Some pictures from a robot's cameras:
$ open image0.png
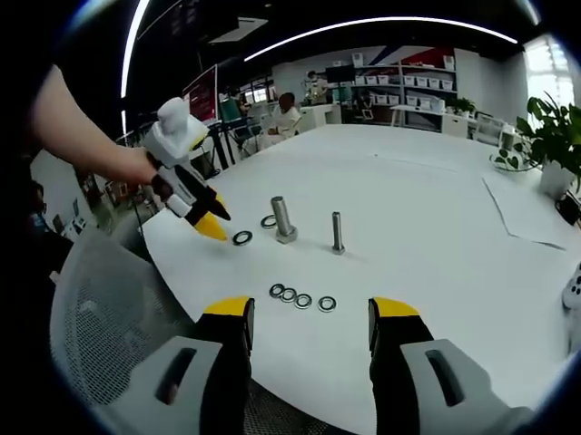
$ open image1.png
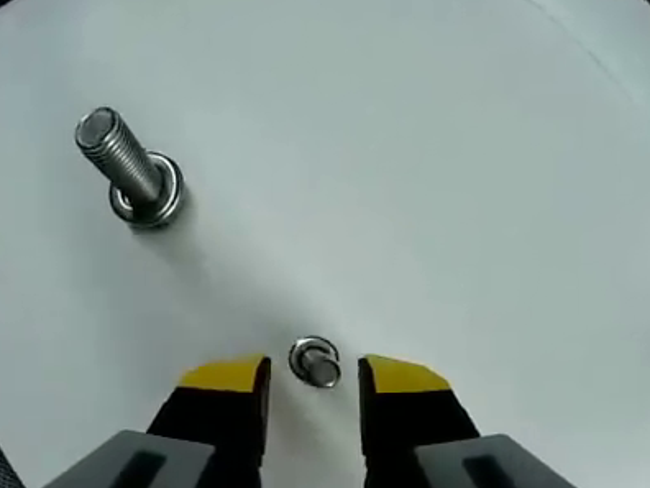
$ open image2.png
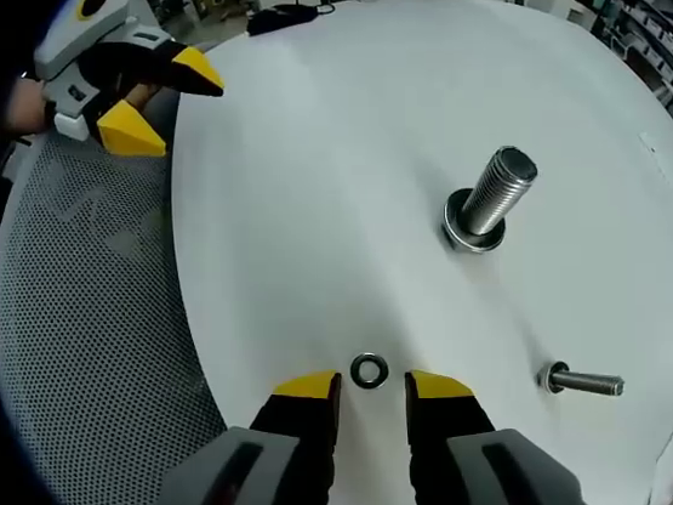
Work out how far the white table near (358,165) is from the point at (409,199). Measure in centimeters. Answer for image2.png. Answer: 4.1 centimeters
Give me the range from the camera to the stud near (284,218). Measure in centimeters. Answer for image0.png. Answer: 26.9 centimeters
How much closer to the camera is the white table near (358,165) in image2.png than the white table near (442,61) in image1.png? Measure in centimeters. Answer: 4.1 centimeters
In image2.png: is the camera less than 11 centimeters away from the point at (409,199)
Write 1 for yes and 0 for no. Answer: 0
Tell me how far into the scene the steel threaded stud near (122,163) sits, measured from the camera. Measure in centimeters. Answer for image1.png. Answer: 11.1 centimeters
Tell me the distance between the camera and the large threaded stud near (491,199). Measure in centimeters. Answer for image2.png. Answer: 9.3 centimeters
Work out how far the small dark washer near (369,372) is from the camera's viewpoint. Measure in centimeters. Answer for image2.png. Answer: 12.4 centimeters
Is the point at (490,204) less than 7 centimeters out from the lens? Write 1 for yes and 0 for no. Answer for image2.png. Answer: 0
